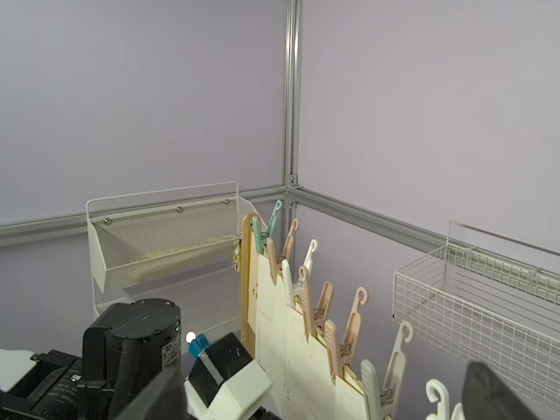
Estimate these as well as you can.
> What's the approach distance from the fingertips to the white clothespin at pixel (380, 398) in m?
Only counting the approach direction, the white clothespin at pixel (380, 398) is forward of the fingertip plane by 0.100 m.
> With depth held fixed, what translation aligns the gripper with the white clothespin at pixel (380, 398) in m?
To aim the arm at the white clothespin at pixel (380, 398), jog it 0.039 m right and 0.151 m down.
